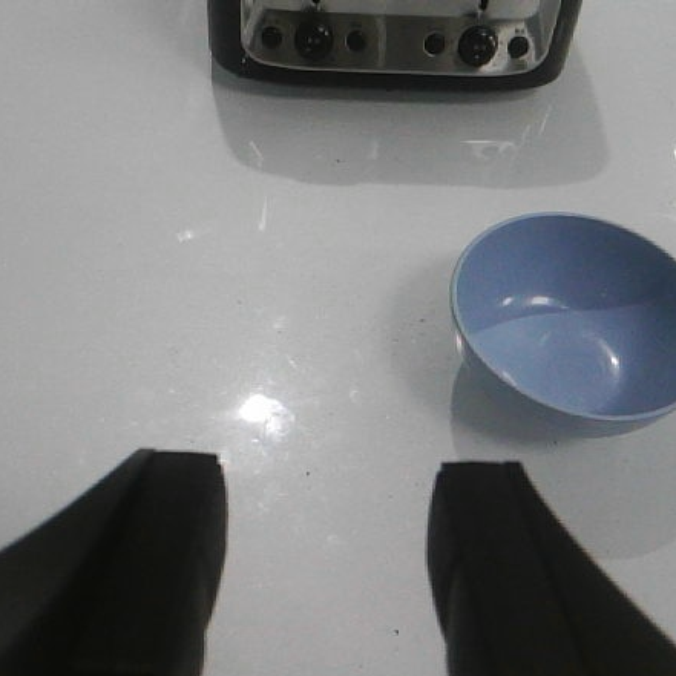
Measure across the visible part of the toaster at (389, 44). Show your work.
Actual span ≈ 25.9 cm
Endpoints: (210, 44), (569, 44)
Span in the image = 569 - 210 = 359 px
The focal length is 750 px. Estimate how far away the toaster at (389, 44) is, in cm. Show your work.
Distance = focal length · actual span / span in the image = 750 · 25.9 / 359 = 54.1 cm
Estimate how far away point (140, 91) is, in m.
0.564
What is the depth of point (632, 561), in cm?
36.4
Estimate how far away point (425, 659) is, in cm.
33.2
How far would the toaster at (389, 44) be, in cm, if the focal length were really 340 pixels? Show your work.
Distance = focal length · actual span / span in the image = 340 · 25.9 / 359 = 24.5 cm
